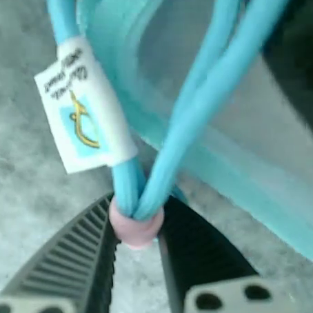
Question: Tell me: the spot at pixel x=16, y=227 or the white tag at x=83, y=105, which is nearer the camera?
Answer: The white tag at x=83, y=105

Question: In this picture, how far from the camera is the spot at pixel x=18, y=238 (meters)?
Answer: 0.140 m

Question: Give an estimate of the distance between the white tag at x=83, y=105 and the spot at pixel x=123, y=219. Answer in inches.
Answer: 1.6 in

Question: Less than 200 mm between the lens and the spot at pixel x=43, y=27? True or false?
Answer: True

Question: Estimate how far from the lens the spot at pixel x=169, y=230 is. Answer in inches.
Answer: 4.1 in

